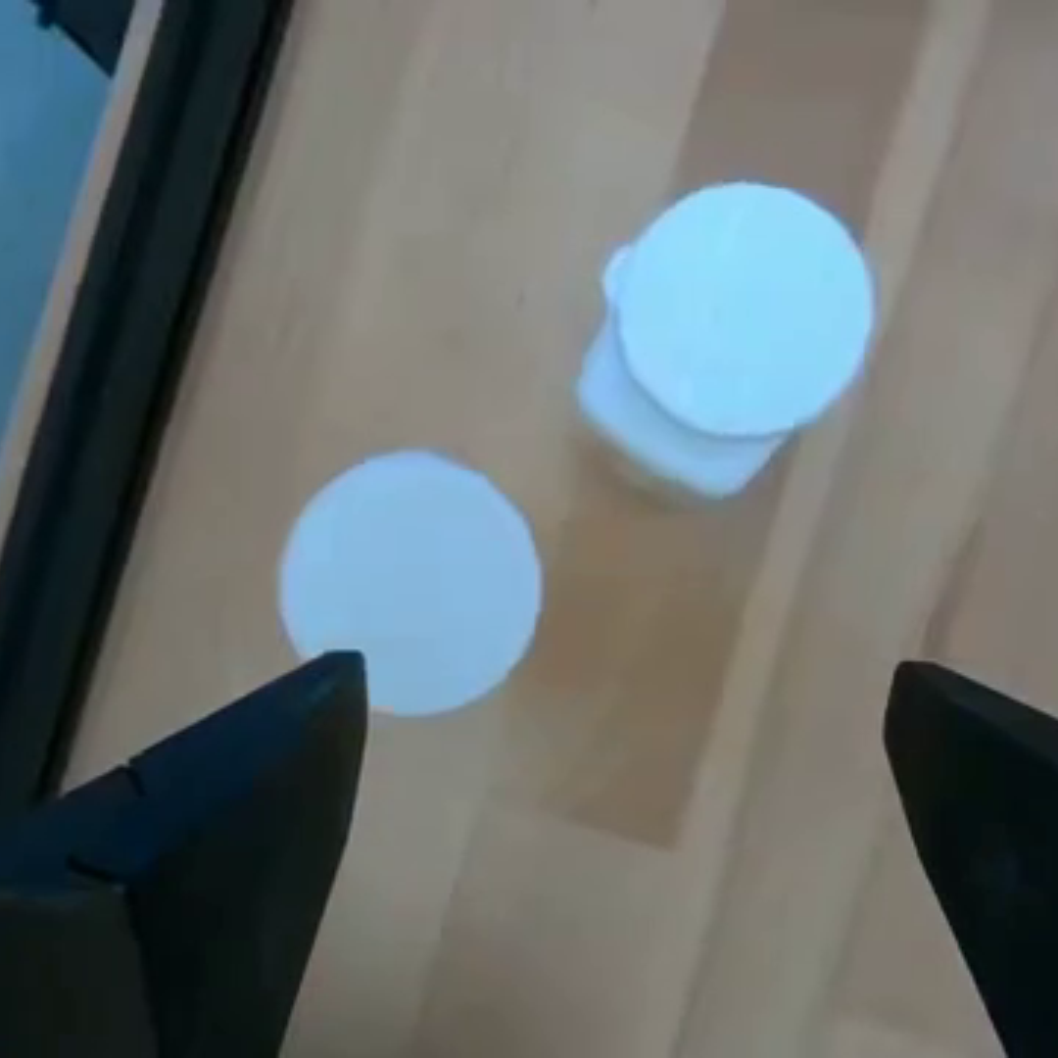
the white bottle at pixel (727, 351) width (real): 51 millimeters
